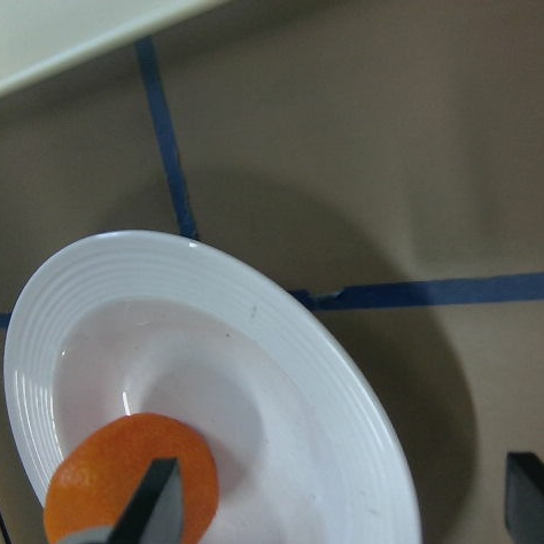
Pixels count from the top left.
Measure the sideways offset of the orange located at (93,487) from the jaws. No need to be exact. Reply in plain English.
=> Lining my fingers up with the orange located at (93,487) takes a sideways move of 4 in left.
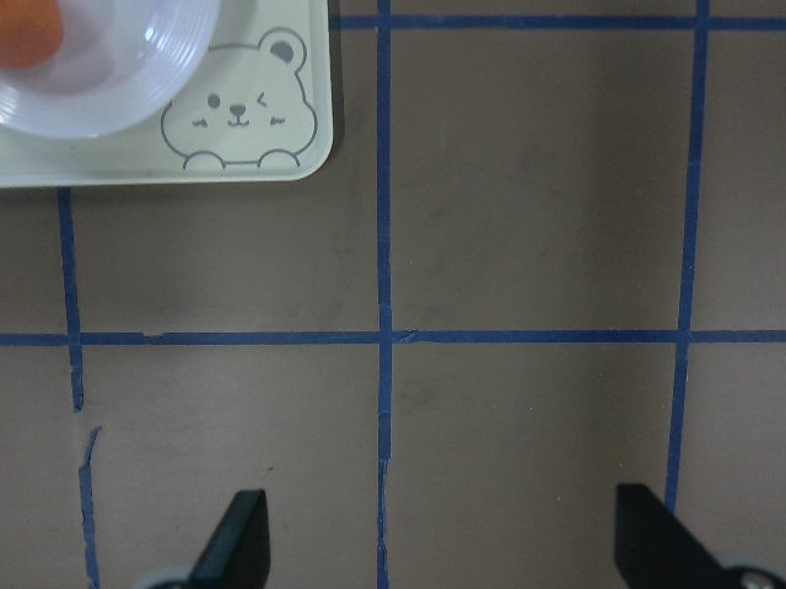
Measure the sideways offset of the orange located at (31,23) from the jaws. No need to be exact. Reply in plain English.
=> Lining my fingers up with the orange located at (31,23) takes a sideways move of 10 in left.
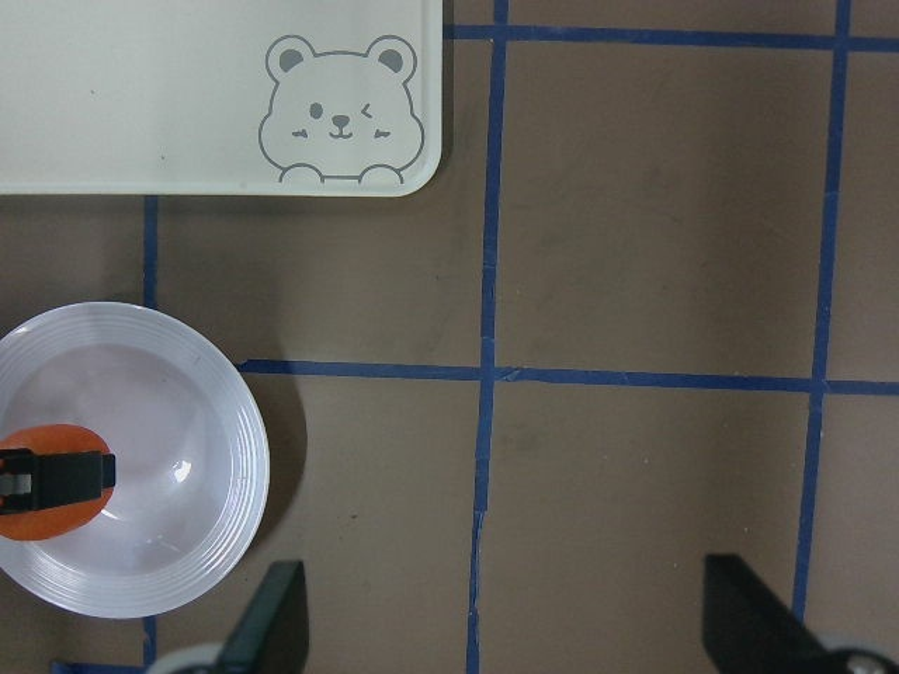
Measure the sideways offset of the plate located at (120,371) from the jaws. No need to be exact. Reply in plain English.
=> Lining my fingers up with the plate located at (120,371) takes a sideways move of 10 in left.
